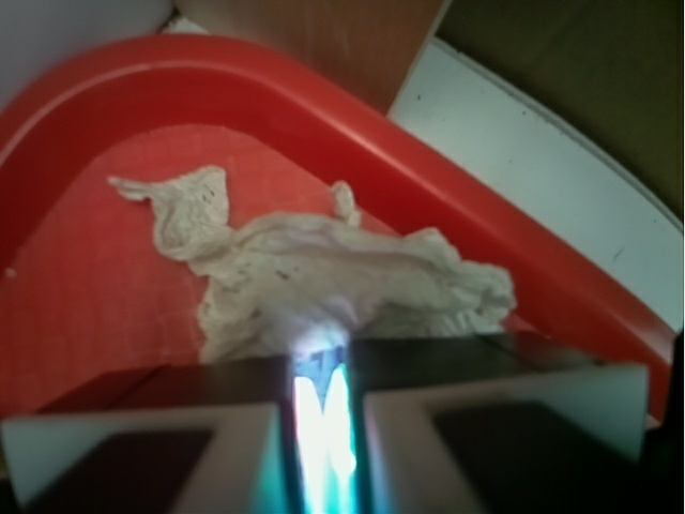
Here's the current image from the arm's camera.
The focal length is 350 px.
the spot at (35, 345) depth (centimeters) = 8.2
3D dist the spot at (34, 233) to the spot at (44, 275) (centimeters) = 1.1
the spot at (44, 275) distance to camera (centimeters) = 8.4
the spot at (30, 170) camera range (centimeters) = 8.1
